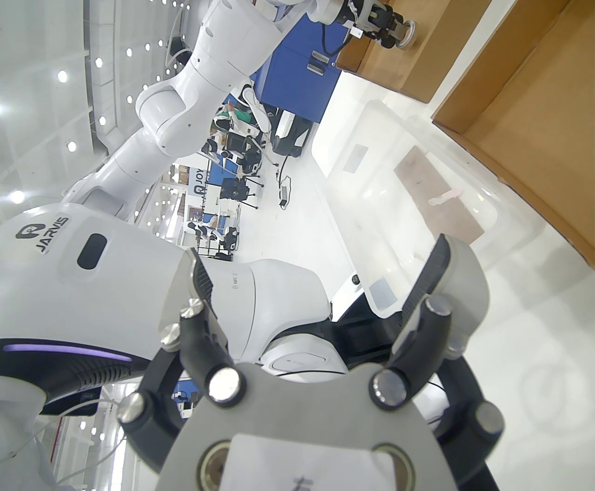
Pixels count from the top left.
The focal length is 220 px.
Could you check if point 283,332 is closer to the camera than 20 centimetres?
No
is point 102,365 behind point 268,176 depth-wise
No
Please identify which of point 357,60 and point 245,291 is nearest the camera.
Point 245,291
How far is point 542,145 from where the picture was taken, in cm? A rough figure will do. Don't use digits.
Twenty-three centimetres
How far into the scene is point 193,210, counting from the camera, in cm? A rough figure will do. Don't use digits.
Four hundred twenty-six centimetres
how far away is point 268,176 from point 357,60
In cm, please. A rough figure will do. Don't use digits.
Three hundred three centimetres
